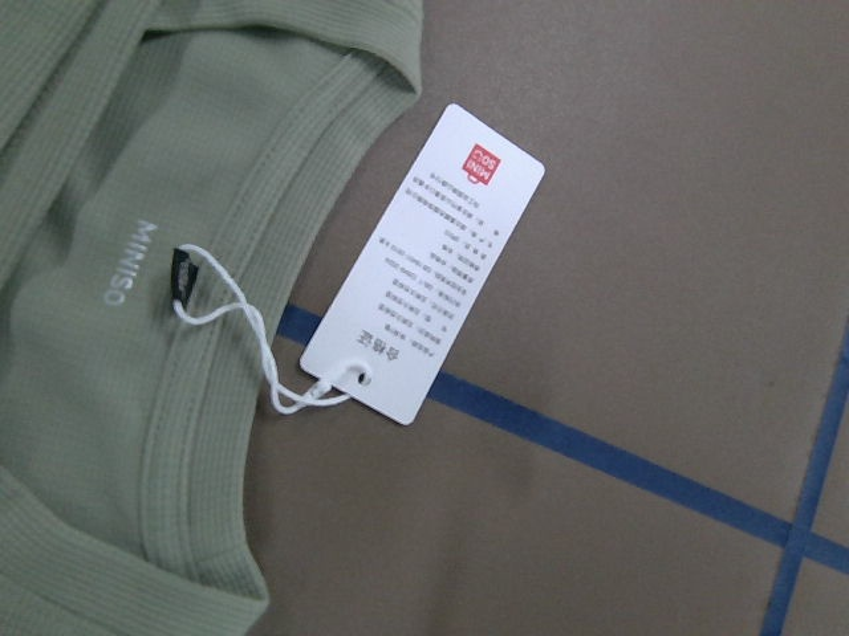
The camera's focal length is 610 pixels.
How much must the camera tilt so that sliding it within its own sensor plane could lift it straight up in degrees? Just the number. 71
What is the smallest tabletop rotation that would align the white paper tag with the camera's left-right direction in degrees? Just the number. 60
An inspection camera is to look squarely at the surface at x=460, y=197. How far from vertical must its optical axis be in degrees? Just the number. 1
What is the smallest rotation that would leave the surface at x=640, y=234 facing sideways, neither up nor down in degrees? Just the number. 90
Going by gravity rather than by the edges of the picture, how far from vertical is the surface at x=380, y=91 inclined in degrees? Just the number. 86
